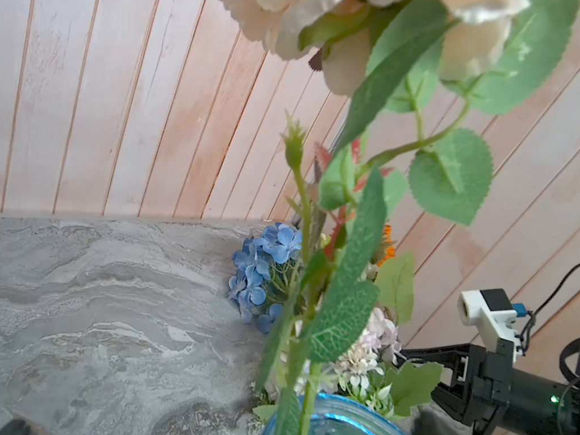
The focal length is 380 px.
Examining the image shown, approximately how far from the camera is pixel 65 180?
0.516m

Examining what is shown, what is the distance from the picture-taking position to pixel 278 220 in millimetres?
911

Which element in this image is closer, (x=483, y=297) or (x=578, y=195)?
(x=483, y=297)

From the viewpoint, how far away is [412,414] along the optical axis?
434mm

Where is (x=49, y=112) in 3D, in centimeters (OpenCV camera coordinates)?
(-31.7, -13.0, 45.4)

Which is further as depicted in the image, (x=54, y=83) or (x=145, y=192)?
(x=145, y=192)

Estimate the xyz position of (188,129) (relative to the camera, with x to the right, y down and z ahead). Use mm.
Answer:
(-171, -136, 612)

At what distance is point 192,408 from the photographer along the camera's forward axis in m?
0.386

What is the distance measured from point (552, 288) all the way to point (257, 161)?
0.514 m

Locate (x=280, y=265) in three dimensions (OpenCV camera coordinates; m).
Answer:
(-0.018, 0.063, 0.541)

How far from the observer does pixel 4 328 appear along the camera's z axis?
0.336 m

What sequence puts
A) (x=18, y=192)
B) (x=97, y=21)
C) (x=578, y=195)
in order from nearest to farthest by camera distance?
(x=97, y=21) < (x=18, y=192) < (x=578, y=195)

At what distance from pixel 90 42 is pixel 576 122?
0.703m

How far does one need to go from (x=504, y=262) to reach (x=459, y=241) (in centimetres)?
7.4

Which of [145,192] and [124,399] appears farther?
[145,192]

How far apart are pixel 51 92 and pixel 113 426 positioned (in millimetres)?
379

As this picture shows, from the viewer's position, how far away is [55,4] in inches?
15.79

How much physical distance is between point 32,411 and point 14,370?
0.042 m

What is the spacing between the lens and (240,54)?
60.5 cm

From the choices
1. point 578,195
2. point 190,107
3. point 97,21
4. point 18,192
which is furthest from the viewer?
point 578,195

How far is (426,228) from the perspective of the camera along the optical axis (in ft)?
2.578

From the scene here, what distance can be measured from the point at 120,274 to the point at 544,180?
0.657 m

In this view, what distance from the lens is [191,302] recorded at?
50.7cm
